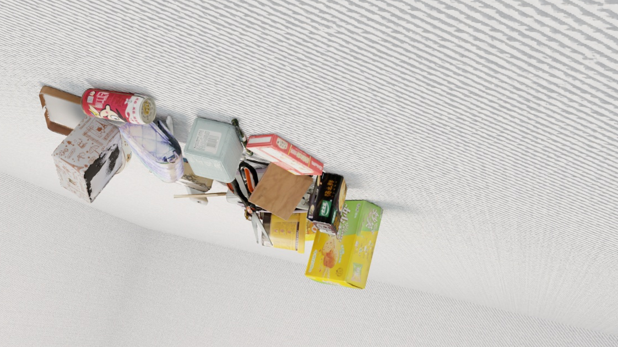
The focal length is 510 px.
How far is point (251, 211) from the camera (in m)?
1.147
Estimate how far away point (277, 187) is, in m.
1.084
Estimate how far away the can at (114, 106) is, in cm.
93.0
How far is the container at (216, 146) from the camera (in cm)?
98.0
